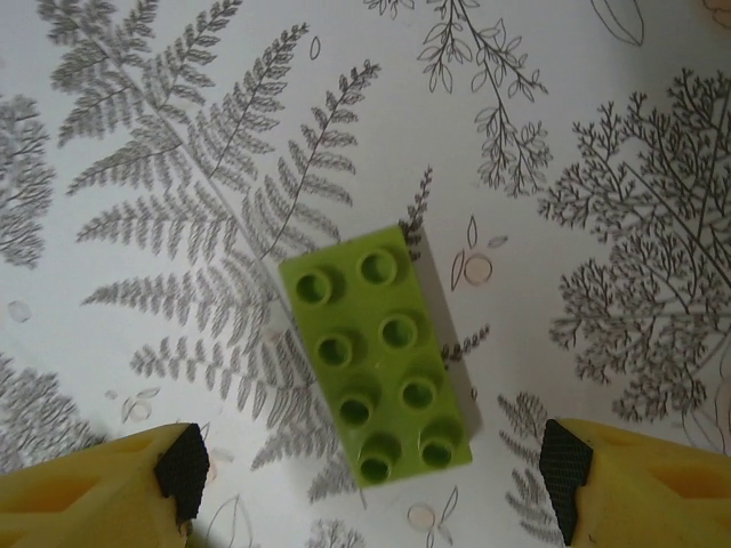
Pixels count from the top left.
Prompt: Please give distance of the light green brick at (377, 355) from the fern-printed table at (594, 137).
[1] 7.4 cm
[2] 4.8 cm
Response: [1] 7.4 cm

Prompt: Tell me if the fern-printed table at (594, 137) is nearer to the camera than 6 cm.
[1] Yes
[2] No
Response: [2] No

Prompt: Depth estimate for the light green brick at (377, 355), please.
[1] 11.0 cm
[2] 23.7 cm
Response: [1] 11.0 cm

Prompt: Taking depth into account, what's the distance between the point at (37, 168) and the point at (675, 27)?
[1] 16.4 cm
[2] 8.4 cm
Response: [1] 16.4 cm

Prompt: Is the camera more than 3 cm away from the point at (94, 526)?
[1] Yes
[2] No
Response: [1] Yes

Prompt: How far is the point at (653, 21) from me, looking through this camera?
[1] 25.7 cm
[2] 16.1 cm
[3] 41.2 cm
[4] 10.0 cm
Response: [4] 10.0 cm

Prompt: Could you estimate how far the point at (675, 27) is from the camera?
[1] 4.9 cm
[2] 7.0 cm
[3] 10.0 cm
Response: [3] 10.0 cm

